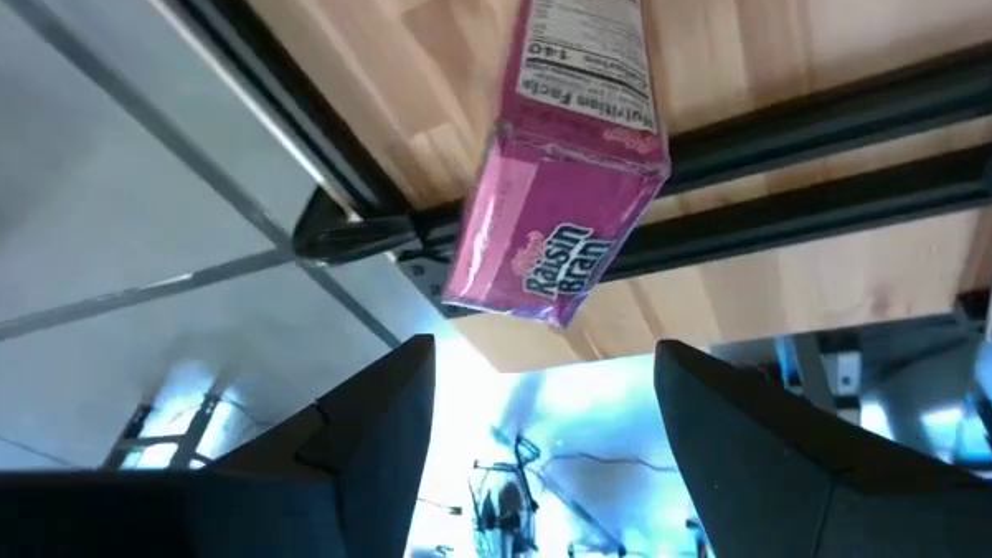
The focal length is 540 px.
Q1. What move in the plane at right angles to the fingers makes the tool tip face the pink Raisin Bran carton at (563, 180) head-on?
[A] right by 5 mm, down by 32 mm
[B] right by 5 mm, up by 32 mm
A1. [B] right by 5 mm, up by 32 mm

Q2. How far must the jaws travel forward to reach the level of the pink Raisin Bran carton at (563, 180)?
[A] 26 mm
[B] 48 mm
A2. [A] 26 mm

